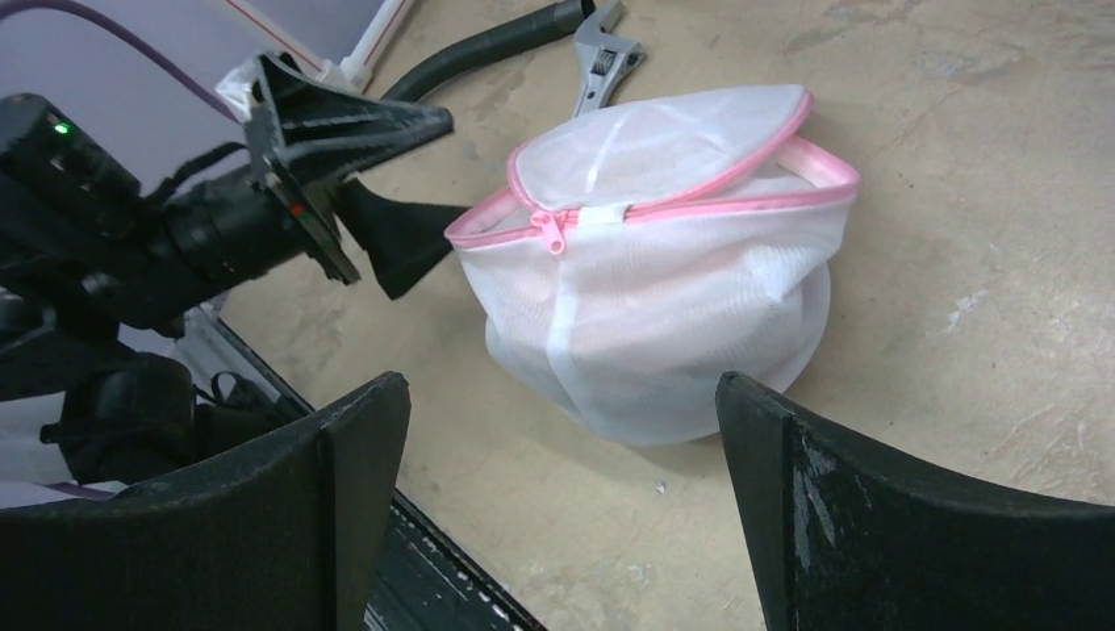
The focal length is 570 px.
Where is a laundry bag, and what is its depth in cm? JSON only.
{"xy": [659, 303], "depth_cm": 23.0}
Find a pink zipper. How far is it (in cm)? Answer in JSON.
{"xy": [554, 234], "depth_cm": 25.0}
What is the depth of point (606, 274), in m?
0.240
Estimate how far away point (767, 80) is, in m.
0.345
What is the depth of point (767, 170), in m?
0.252
